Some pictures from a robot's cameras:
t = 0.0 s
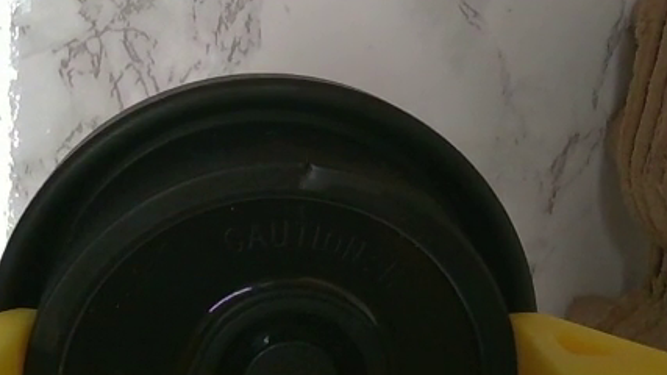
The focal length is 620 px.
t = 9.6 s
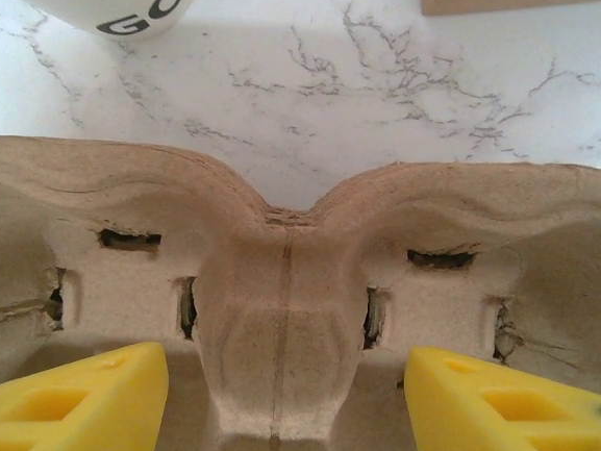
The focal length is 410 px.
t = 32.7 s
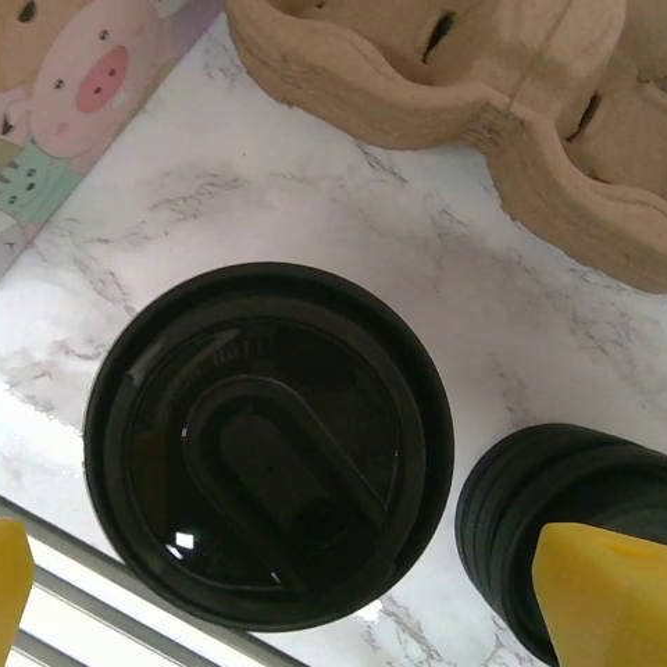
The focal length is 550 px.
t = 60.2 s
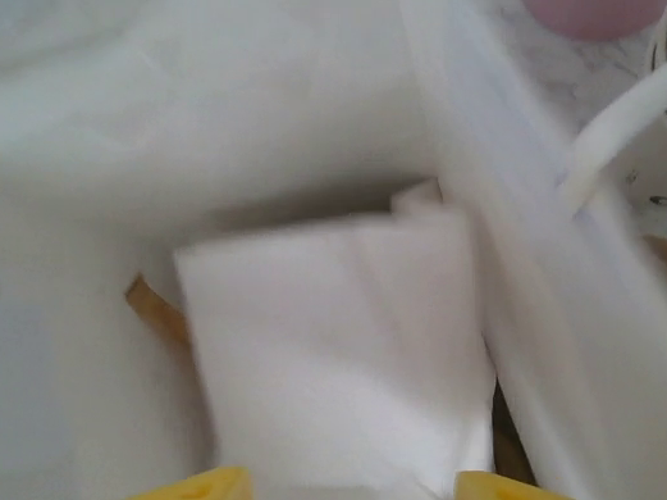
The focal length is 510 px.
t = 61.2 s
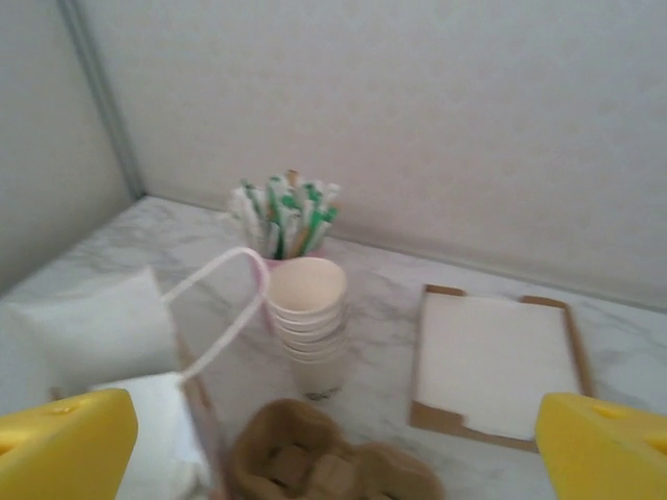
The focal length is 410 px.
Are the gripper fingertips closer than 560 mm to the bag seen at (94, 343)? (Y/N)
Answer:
Y
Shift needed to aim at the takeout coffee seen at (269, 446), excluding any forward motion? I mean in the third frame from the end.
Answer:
3 mm left; 1 mm up
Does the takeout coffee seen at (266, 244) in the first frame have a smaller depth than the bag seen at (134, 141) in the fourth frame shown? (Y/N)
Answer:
Y
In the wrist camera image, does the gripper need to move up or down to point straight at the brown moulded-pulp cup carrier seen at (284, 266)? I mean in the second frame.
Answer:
up
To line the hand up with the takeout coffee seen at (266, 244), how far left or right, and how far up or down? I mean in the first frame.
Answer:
1 mm left; 21 mm up
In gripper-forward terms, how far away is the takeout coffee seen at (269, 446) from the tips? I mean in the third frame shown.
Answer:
roughly 27 mm
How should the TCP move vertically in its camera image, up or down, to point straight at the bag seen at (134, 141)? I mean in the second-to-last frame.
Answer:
up
